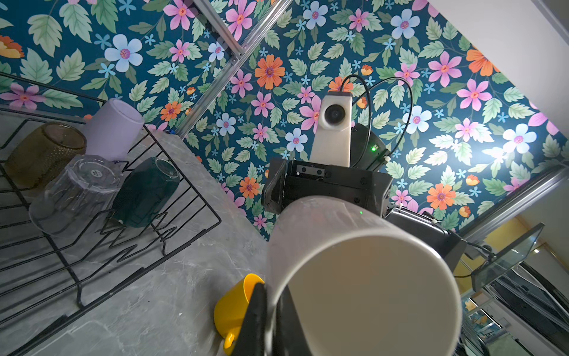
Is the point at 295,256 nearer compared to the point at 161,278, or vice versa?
the point at 295,256

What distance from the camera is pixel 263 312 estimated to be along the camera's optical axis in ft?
0.232

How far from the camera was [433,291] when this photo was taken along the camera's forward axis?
91 millimetres

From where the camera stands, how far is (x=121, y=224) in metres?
0.382

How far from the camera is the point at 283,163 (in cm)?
23.7

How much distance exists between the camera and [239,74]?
2.654 feet

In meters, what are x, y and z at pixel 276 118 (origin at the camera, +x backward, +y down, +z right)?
(-0.796, -0.231, 0.012)

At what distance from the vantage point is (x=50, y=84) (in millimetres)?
421

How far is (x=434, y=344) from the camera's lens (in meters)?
0.090

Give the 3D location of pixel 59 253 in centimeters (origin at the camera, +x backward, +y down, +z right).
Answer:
(-26.8, 9.2, -28.9)

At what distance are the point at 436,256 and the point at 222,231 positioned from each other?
0.590m

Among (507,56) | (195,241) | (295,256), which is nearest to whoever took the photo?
(295,256)

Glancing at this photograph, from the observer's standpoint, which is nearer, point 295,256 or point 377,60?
point 295,256

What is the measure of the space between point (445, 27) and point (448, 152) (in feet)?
1.245

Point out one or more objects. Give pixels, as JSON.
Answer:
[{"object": "mug", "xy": [363, 293]}]

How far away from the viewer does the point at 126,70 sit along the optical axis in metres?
0.521

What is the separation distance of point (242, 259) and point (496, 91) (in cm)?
94.5

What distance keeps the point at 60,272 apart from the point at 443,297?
0.419 meters
